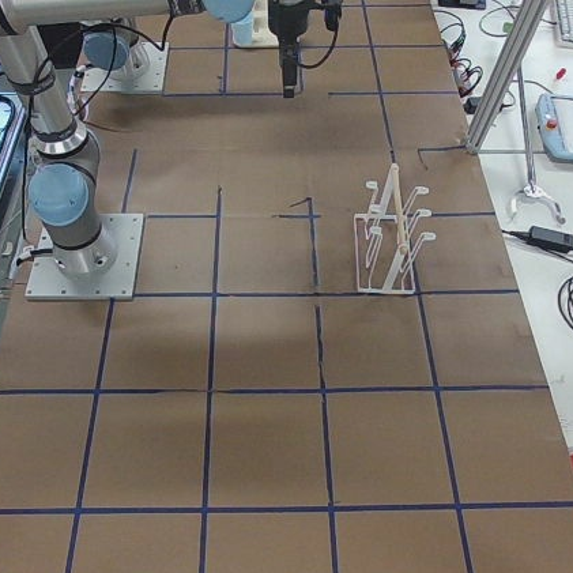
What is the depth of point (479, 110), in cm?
131.6
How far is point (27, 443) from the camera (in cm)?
100.9
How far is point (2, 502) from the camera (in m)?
0.95
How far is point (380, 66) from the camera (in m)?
1.61
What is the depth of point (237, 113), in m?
1.50
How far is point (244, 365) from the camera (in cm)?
109.2
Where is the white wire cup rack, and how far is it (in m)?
(385, 249), 1.234 m
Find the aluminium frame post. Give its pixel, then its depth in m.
(523, 30), 1.107 m
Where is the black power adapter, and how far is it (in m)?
(542, 236), 1.334 m
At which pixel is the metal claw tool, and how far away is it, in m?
(531, 191), 1.409 m
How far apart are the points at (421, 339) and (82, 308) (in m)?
0.78
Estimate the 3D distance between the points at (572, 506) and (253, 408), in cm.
62.6
